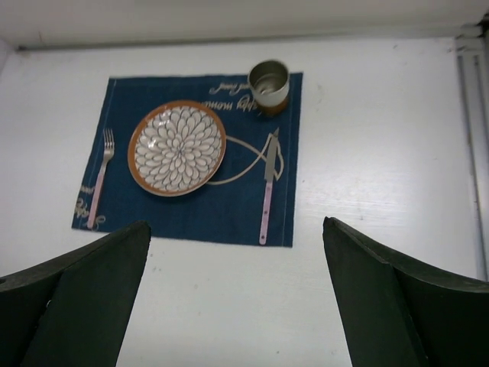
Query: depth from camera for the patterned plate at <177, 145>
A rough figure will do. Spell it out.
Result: Six hundred thirty-one millimetres
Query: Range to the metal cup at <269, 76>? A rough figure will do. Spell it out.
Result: Six hundred millimetres
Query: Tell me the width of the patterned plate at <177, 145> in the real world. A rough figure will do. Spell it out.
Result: Two hundred six millimetres
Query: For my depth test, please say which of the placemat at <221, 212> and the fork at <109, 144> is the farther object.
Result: The fork
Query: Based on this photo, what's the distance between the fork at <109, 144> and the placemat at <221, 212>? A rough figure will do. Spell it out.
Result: Three hundred seven millimetres
